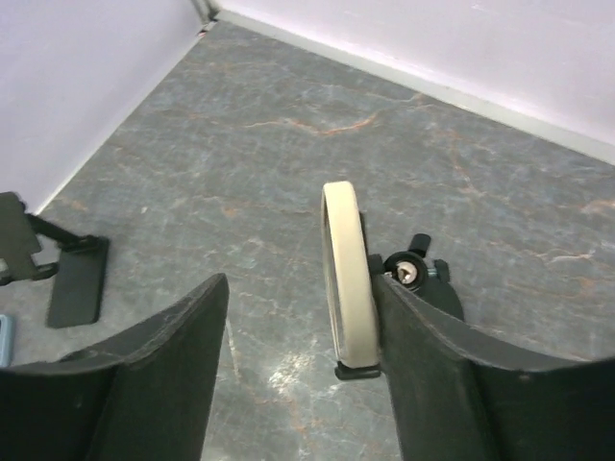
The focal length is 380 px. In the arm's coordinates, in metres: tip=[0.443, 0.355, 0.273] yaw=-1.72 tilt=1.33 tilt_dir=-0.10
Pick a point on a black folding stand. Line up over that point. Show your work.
Black folding stand: pixel (80, 268)
Going straight down, the gripper lands at: (355, 362)
Gap right in the image ≈ -0.345 m
Gap up in the image ≈ 0.126 m
Image right, in the arm's axes = (cos(yaw), sin(yaw)) = (cos(-1.72), sin(-1.72)) = (-0.149, -0.989)
Image up, in the arm's axes = (-sin(yaw), cos(yaw)) = (0.989, -0.149)
Move = gap right × image right + gap up × image up = -0.345 × (-0.149, -0.989) + 0.126 × (0.989, -0.149) = (0.176, 0.322) m
New position = tip + move = (0.443, 0.355) + (0.176, 0.322) = (0.619, 0.677) m
Length of the move = √(0.176² + 0.322²) = 0.367 m
Lined up to begin with (within 0.02 m)? 0.367 ≥ 0.02, so no
